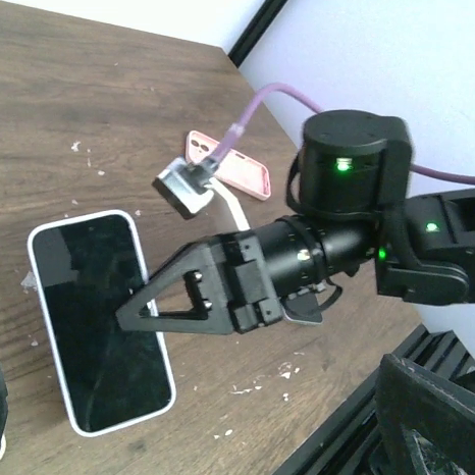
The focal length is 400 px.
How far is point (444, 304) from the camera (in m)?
0.277
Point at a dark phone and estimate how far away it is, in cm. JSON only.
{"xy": [89, 266], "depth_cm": 28.0}
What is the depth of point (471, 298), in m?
0.281
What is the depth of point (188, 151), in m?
0.593
